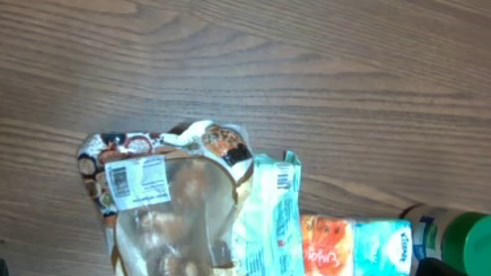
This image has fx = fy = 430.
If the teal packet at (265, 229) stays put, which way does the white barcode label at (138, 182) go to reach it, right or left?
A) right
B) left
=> A
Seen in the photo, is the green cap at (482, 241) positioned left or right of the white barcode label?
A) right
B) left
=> A
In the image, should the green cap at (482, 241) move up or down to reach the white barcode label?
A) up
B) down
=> A
